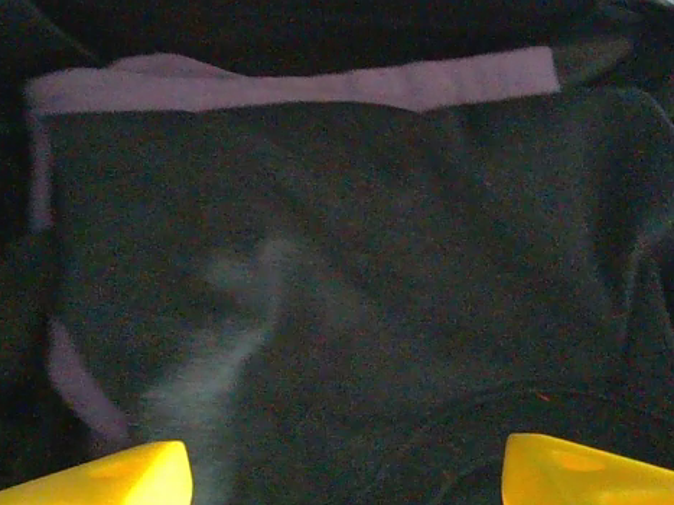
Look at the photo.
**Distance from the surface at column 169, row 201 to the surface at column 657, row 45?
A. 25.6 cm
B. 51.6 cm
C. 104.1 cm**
A

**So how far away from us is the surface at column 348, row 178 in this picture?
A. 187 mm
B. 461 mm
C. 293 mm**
A

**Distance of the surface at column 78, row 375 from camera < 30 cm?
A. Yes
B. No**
A

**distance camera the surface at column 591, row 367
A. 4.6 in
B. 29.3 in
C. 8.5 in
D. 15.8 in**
C

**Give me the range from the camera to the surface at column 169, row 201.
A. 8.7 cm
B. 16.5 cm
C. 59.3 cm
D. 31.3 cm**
B

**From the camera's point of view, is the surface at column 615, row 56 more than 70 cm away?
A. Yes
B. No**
B

